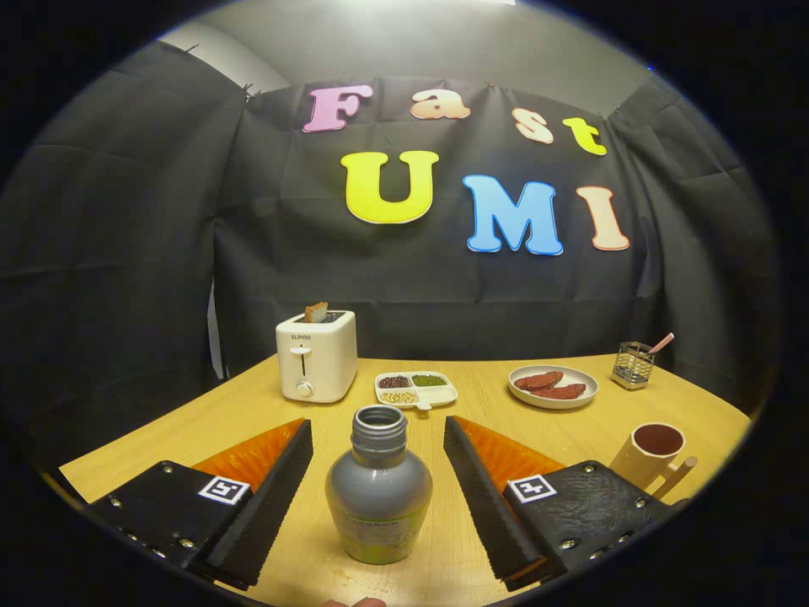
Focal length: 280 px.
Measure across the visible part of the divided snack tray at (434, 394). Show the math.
True size ≈ 15.7 cm
Edges: (375, 390), (456, 390)
Size in the image = 456 − 375 = 81 px
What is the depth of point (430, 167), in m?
0.74
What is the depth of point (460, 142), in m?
0.72
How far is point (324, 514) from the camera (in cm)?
20.7
